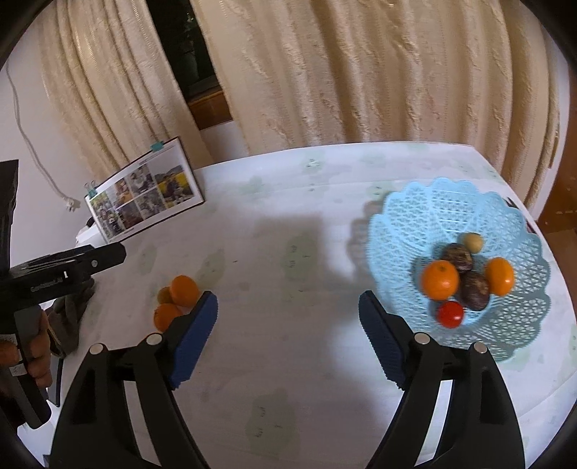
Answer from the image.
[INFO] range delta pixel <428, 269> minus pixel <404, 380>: 117 mm
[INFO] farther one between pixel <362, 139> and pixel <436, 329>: pixel <362, 139>
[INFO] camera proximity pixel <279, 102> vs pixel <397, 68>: pixel <397, 68>
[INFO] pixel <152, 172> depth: 370 mm
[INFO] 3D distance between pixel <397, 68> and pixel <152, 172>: 637 mm
